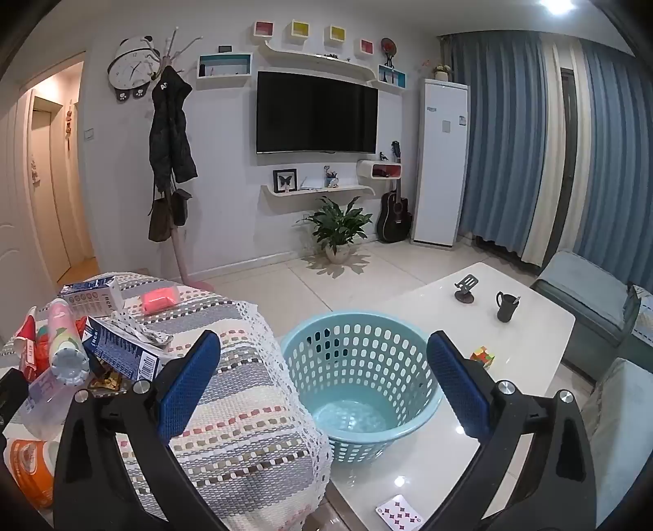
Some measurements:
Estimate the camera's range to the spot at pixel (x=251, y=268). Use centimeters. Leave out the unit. 199.2
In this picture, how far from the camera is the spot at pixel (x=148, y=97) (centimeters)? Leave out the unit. 107.0
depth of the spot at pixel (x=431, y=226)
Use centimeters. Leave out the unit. 242.8
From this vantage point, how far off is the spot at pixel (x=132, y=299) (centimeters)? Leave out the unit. 34.4
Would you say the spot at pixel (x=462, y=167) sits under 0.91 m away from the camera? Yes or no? no
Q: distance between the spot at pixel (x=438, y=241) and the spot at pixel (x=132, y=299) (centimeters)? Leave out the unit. 263.8
